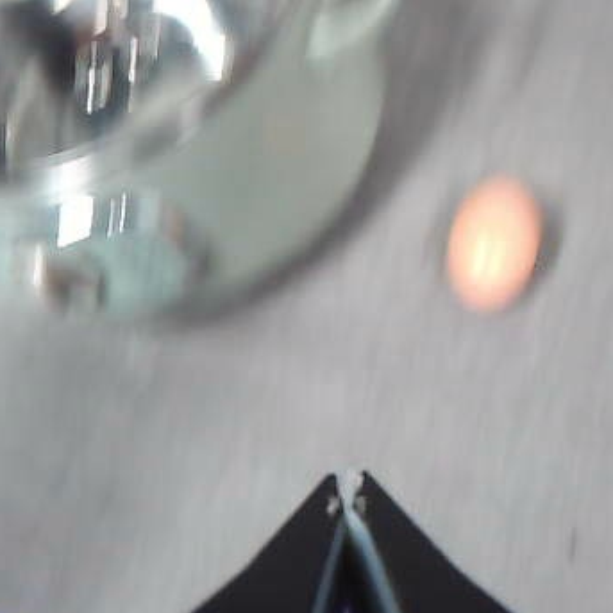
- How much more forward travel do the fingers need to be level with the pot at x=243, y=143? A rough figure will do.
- 23 cm
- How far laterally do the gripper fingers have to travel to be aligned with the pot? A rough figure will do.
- 4 cm left
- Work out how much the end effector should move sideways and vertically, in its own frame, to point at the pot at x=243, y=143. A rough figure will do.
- 4 cm left, 3 cm up
